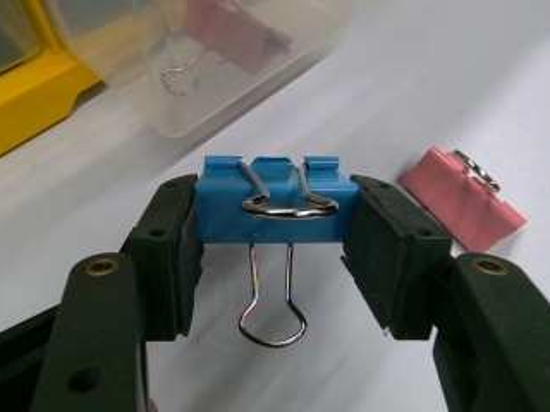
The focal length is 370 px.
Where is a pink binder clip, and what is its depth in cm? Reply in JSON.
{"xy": [454, 193], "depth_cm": 14.2}
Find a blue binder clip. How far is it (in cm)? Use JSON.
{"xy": [270, 196], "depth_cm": 9.6}
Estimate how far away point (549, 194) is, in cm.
16.2
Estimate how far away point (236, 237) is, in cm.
9.9
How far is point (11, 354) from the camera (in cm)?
6.3
